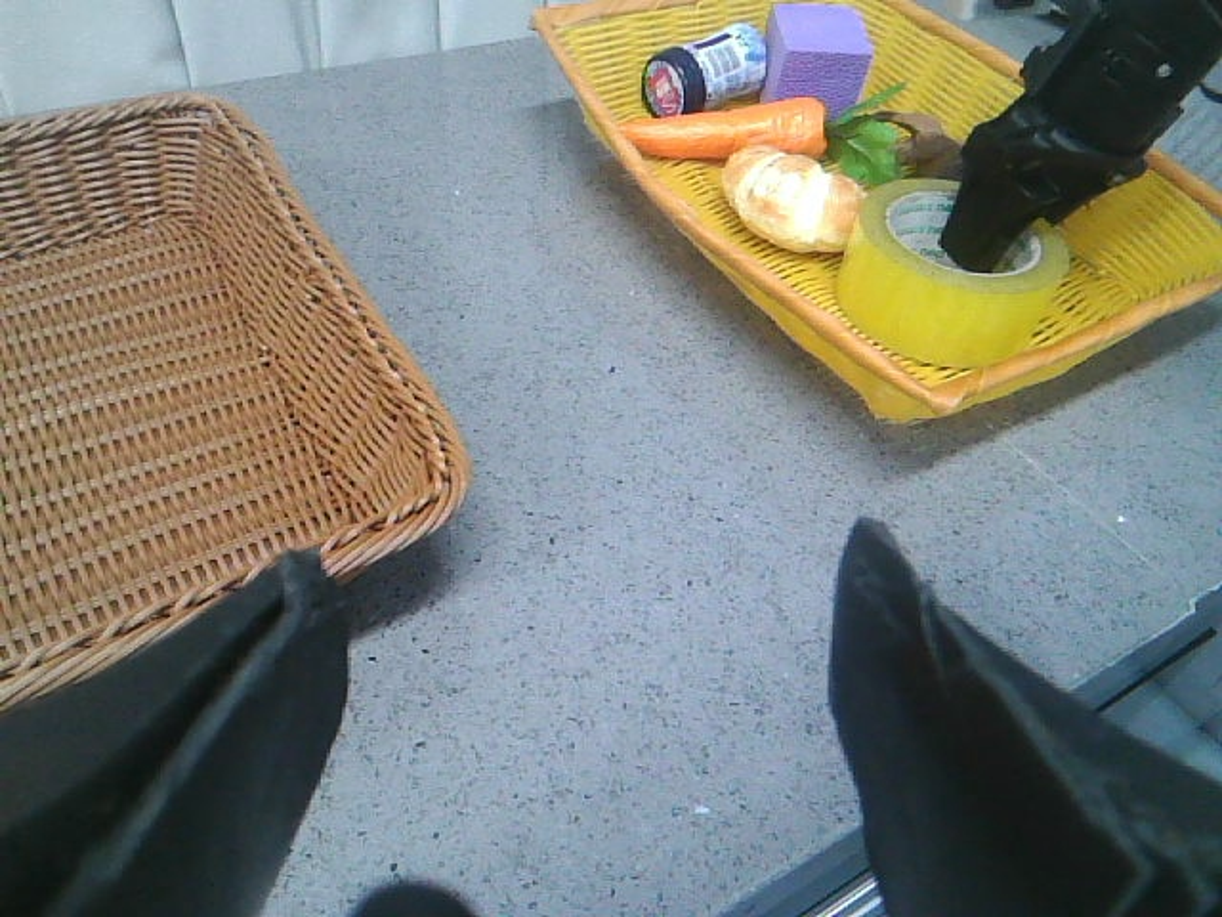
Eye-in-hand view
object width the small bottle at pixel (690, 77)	4 cm
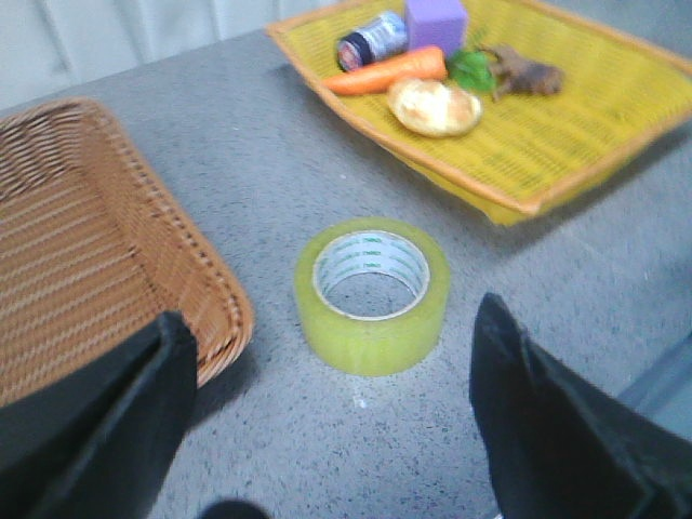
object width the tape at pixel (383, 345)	10 cm
